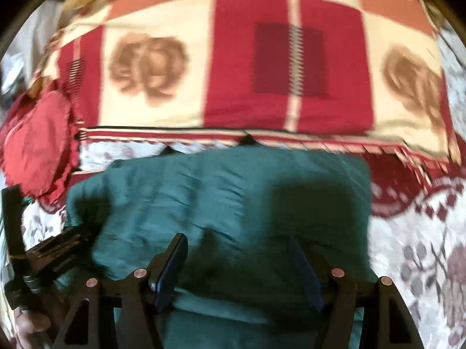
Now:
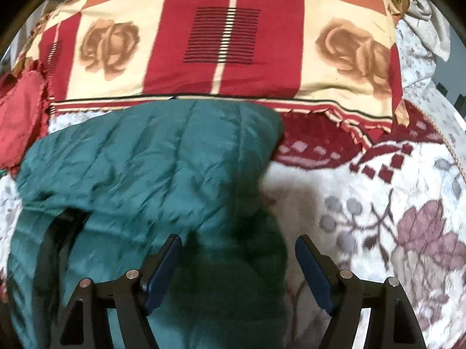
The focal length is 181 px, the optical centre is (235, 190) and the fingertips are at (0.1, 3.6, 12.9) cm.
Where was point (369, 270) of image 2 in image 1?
[428, 305]
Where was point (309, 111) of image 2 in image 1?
[381, 151]
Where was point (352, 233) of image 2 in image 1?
[420, 276]
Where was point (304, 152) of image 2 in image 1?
[380, 197]
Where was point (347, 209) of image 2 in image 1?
[417, 255]
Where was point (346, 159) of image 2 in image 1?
[412, 200]
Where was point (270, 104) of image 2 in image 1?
[345, 144]
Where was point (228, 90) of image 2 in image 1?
[302, 127]
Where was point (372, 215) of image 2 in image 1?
[432, 255]
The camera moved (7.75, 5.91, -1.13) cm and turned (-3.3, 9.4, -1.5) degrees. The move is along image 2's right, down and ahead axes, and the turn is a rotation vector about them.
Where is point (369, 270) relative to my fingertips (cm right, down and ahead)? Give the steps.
Match in image 1: (428, 305)
Lens distortion: too large to triangulate
Depth ≈ 13.6 cm
Right of the camera ≈ 13.9 cm
Down from the camera ≈ 8.4 cm
Offset = (right, down, depth) - fingertips = (13.9, 8.4, 13.6) - (0.1, 3.6, 12.9) = (13.8, 4.8, 0.7) cm
Would the fingertips close on that exact spot? no
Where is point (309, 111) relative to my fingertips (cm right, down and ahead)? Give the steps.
Match in image 1: (381, 151)
Lens distortion: large, but it mostly cancels out here
Corrected for the turn = (381, 151) rotated by (3.3, -9.4, 1.5) degrees = (340, 148)
Shift in y = 148 - 111 = 37 px
Pixels from centre = 148 - 190 = -42 px
Depth = (focal length × move down - pixels from centre × move ahead) / shift = (181 × 5.91 - (-42) × (-1.13)) / 37 = (1069.71 - 47.46) / 37 = 1022.25 / 37 = 27.6 cm
Right of the camera ≈ 12.9 cm
Down from the camera ≈ -13.9 cm
Offset = (right, down, depth) - fingertips = (12.9, -13.9, 27.6) - (0.1, 3.6, 12.9) = (12.8, -17.5, 14.7) cm
Would the fingertips close on that exact spot? no
